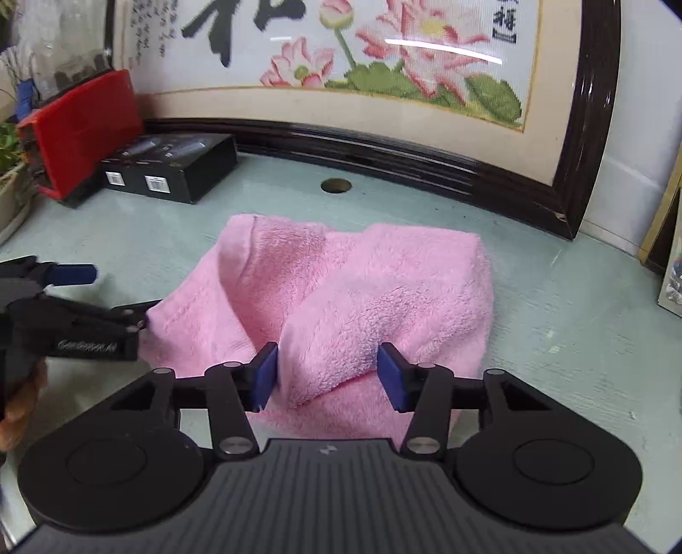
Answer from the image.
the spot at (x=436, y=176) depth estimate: 31.7 centimeters
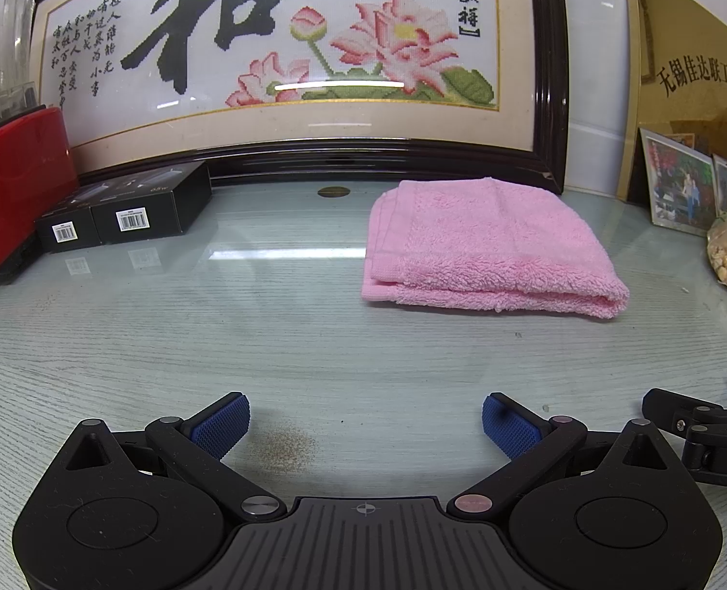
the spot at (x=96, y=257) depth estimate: 27.1 centimeters
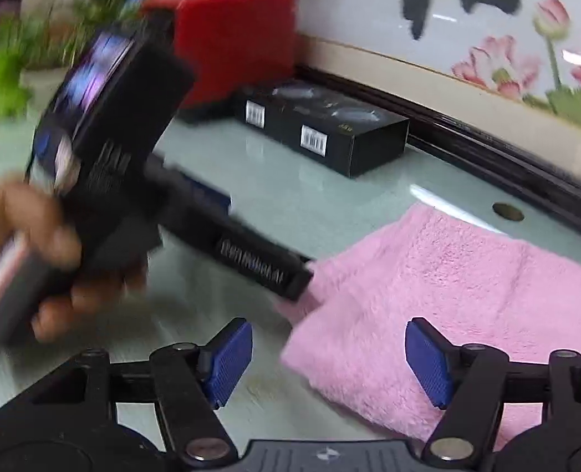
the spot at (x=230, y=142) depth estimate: 49.2 centimeters
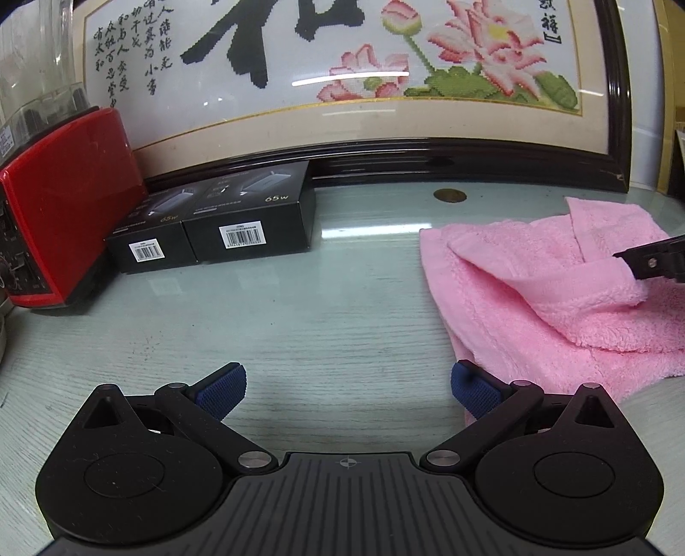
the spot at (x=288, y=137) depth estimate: 31.7 centimeters
